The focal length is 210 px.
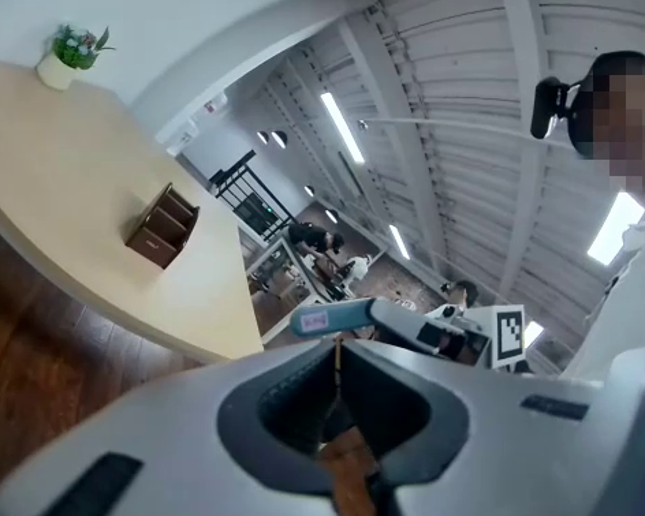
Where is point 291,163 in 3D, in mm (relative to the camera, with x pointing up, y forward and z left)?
(2326, 4737, 790)

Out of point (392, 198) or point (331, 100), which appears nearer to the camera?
point (331, 100)

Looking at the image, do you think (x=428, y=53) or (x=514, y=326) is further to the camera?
(x=428, y=53)

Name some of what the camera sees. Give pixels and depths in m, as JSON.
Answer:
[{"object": "knife", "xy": [316, 321], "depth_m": 0.194}]

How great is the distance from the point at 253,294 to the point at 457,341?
2529 millimetres

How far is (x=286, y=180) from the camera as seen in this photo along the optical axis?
4.862 metres

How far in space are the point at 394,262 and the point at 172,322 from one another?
4516 millimetres

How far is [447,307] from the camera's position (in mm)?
247

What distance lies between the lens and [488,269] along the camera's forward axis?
9.900 ft

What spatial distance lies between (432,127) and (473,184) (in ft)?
2.955

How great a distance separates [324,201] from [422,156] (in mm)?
3076

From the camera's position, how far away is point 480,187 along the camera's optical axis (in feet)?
6.669

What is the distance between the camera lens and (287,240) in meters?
2.508

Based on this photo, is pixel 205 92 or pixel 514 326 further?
pixel 205 92

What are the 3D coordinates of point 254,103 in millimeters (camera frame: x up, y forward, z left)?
(3626, 4015, 1689)

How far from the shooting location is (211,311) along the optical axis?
45.8 cm

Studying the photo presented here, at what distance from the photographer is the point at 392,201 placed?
14.061 feet

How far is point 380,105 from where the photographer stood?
6.178ft
